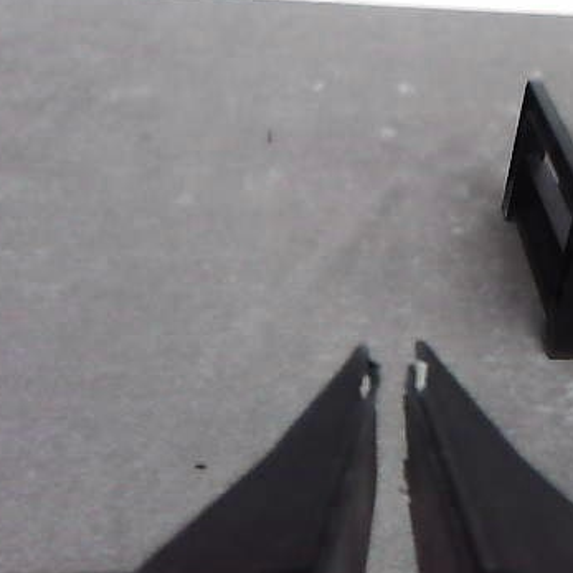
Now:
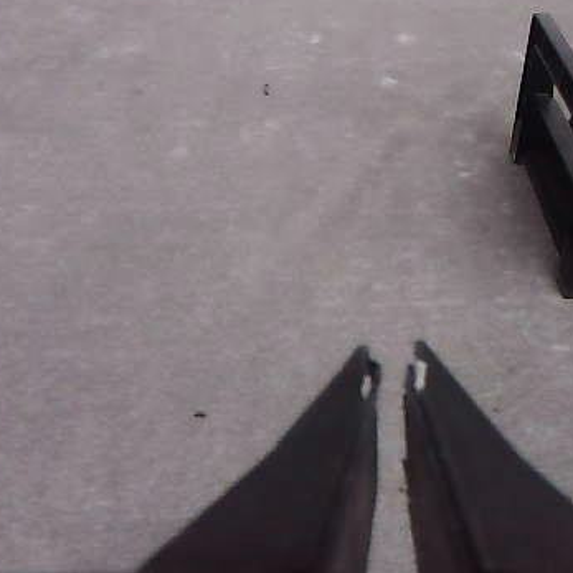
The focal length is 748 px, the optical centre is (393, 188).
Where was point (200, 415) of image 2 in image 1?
[201, 467]
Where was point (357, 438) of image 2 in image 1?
on the gripper
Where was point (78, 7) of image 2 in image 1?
[89, 47]
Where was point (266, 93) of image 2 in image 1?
[270, 141]
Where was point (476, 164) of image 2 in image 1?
[469, 219]
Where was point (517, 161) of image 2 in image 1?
[509, 218]
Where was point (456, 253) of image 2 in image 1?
[448, 310]
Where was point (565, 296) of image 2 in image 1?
[551, 356]
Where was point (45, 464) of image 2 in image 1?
[53, 512]
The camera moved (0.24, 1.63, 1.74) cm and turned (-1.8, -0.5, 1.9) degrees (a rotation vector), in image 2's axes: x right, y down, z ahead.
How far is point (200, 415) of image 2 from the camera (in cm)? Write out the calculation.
Same point in image 1: (201, 467)
Lens distortion: small
Corrected for the turn = (201, 467) rotated by (1.8, 0.5, -1.9) degrees = (219, 446)
Parallax in y = 446 − 415 = 31 px
Pixels from centre = 446 − 188 = 258 px
Depth = (focal length × move down − pixels from centre × move ahead) ÷ parallax = (748 × 1.63 − 258 × 1.74) ÷ 31 = (1219.24 − 448.92) ÷ 31 = 770.32 ÷ 31 = 24.8 cm
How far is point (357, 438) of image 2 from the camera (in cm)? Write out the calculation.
Same point in image 1: it moves with the camera, so can't triangulate
Depth ≈ 9.2 cm
